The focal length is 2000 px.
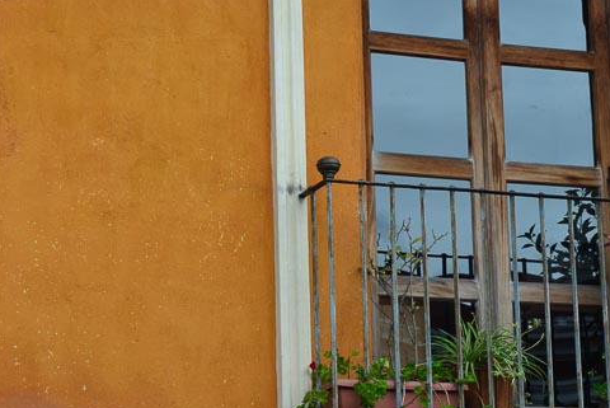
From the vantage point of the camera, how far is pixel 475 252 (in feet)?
24.7

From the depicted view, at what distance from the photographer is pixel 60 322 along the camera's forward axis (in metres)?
6.88

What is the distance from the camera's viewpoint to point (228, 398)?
698cm

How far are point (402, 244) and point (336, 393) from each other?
0.81 metres

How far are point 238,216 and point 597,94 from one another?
1682 millimetres

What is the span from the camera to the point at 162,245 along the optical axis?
278 inches

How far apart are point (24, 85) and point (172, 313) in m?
0.95

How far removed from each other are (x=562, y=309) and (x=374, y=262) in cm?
78

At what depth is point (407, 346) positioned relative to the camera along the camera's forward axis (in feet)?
24.0

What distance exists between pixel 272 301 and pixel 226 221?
0.33 m

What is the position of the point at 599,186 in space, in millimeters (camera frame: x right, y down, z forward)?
(1153, -69, 7811)

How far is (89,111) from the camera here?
711 cm

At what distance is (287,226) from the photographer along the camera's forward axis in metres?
7.18

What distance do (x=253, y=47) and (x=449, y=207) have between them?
3.12 ft

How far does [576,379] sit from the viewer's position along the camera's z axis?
745cm

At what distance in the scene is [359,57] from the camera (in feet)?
24.4

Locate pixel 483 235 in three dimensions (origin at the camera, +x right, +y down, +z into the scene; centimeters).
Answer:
(68, 12, 759)

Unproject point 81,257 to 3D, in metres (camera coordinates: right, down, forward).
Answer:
(-0.77, 0.18, 6.96)
